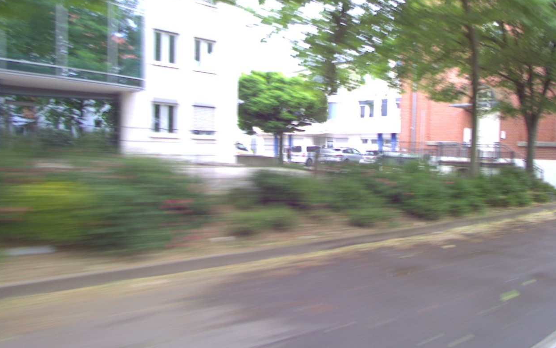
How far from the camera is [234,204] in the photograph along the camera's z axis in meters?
7.66

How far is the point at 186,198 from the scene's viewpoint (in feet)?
19.9

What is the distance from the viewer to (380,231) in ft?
24.7

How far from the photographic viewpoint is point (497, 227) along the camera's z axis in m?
9.30

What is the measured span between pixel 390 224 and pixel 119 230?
4933mm

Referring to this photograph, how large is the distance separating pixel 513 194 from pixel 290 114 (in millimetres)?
15384

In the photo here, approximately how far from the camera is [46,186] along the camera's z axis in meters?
4.94

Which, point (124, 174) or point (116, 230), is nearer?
point (116, 230)

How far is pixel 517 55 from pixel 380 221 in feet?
32.0

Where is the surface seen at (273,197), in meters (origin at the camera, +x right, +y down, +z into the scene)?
(-0.07, 0.40, 7.94)

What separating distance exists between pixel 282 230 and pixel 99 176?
2776mm

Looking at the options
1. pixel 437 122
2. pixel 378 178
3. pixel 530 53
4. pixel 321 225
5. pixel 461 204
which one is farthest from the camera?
pixel 437 122

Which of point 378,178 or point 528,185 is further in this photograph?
point 528,185

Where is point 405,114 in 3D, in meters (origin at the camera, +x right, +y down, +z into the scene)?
(7.60, -3.40, 26.07)

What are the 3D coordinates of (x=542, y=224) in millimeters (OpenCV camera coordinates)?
(5961, 1101, 9883)

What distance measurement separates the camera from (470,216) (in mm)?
9679

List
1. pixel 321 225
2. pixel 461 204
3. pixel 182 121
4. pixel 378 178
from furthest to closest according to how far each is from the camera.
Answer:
1. pixel 182 121
2. pixel 461 204
3. pixel 378 178
4. pixel 321 225

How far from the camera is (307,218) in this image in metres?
7.63

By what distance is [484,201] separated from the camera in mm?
10681

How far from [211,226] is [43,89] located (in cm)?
1653

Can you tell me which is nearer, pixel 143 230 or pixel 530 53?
pixel 143 230

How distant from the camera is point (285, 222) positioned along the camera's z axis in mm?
6976

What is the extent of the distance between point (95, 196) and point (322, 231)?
351 centimetres
